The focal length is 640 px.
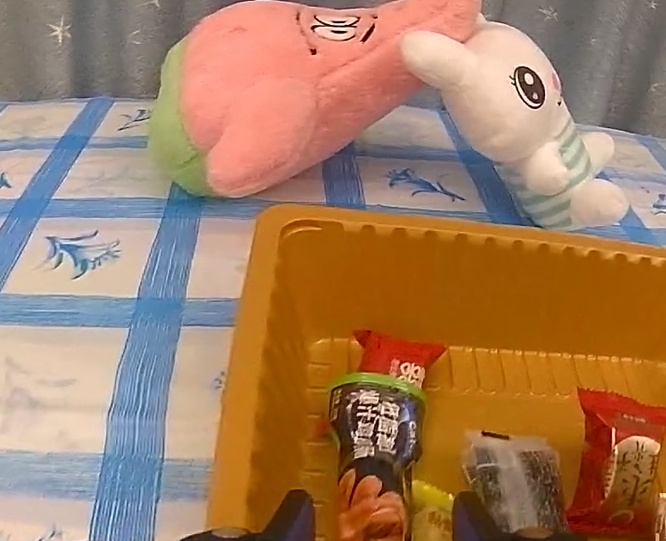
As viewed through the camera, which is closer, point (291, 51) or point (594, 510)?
point (594, 510)

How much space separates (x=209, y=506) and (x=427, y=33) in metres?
0.313

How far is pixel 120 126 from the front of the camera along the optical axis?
1.809ft

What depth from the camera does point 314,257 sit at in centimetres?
32.0

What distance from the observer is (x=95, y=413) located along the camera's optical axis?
29.3cm

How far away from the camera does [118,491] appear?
0.260 m

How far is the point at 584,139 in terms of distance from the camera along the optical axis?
472mm

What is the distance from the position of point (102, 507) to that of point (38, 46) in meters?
0.529

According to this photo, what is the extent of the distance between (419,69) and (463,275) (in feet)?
0.478

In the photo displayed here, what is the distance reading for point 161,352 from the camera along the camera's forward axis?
1.083 ft

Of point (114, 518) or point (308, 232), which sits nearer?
point (114, 518)

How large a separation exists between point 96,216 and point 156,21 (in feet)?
0.944

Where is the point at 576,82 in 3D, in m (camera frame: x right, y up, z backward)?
(0.260, 0.211, -0.645)

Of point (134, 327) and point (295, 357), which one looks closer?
point (295, 357)

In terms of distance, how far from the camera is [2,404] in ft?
0.949

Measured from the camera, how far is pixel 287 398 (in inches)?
10.68

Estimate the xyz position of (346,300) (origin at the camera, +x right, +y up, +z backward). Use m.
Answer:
(0.007, -0.015, -0.332)
